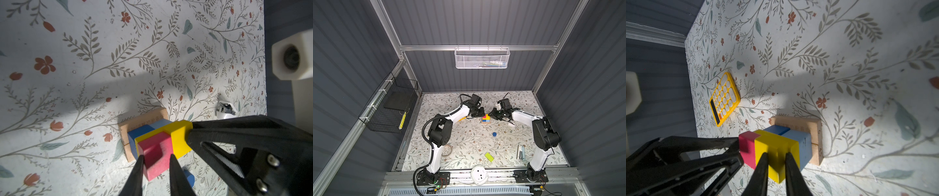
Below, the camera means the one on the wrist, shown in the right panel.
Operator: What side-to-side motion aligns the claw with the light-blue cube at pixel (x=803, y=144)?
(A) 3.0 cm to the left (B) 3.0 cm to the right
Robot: B
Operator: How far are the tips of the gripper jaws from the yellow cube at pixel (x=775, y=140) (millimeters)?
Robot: 14 mm
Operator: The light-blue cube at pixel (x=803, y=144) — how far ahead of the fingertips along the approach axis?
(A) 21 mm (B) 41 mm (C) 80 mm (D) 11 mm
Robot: A
